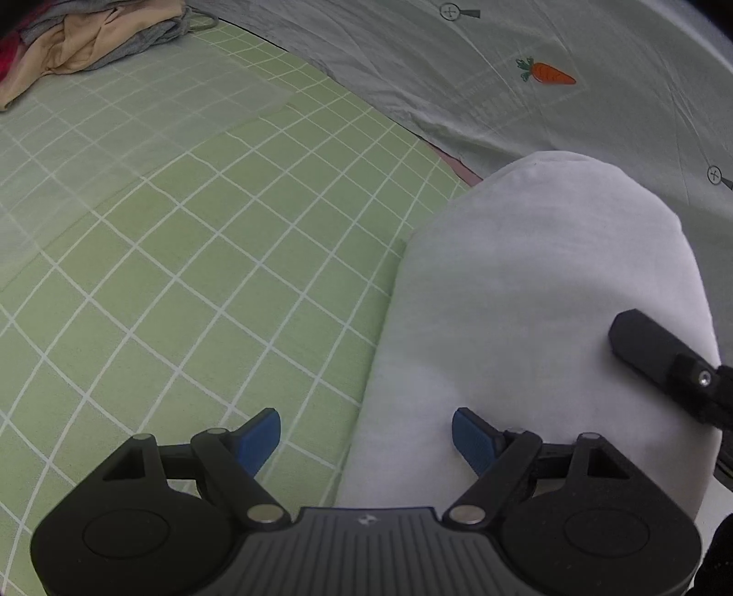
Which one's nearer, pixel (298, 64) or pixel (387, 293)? Pixel (387, 293).
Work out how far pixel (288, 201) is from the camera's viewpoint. 25.8 centimeters.
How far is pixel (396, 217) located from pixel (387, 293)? 9.0 centimeters.
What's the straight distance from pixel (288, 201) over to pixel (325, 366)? 13.6 centimeters.
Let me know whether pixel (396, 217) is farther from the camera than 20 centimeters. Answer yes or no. Yes.
